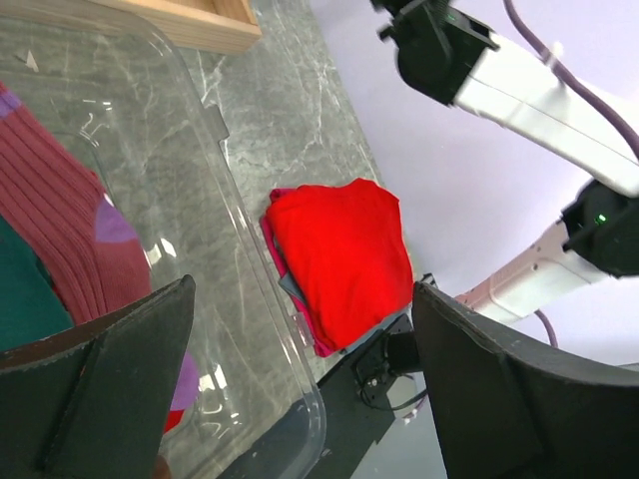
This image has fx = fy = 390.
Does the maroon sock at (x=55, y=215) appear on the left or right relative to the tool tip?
Left

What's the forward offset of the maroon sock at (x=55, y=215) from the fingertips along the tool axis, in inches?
4.2 inches

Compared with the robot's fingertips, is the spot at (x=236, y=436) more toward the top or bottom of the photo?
Bottom

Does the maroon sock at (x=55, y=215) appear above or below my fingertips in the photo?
Above

